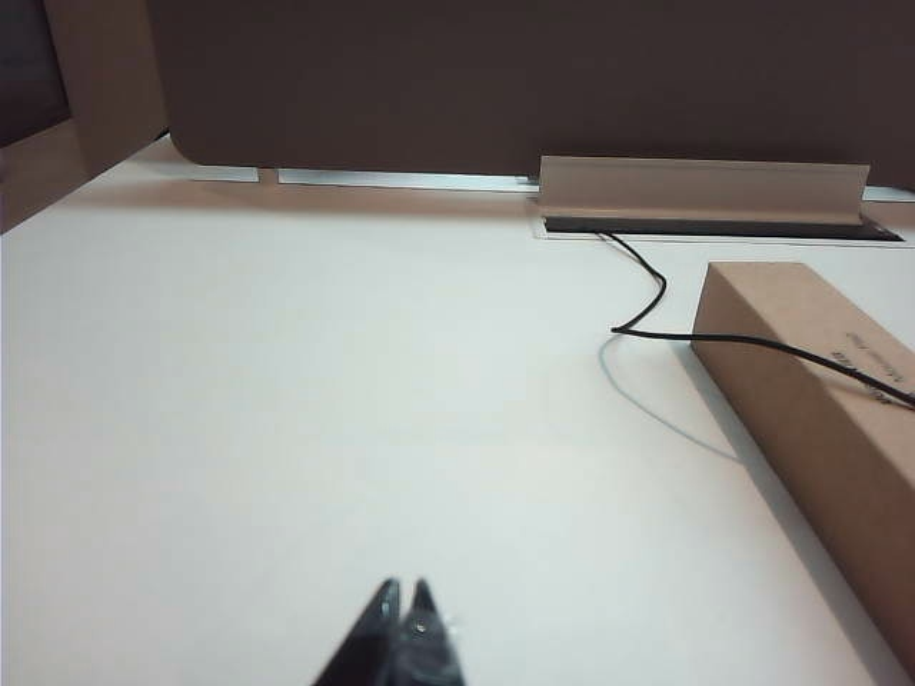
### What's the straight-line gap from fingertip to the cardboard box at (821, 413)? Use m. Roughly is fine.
0.28

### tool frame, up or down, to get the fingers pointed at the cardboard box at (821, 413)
down

